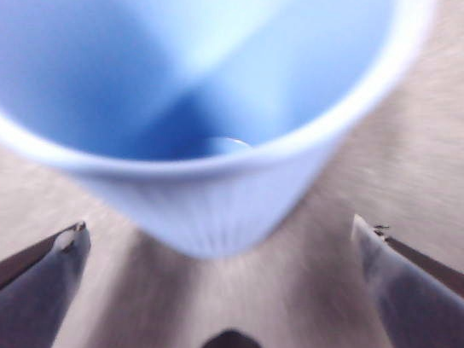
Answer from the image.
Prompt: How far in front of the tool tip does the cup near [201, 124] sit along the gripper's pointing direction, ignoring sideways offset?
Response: Roughly 43 mm.

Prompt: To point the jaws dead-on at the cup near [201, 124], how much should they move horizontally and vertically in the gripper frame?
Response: Left by 10 mm and up by 26 mm.

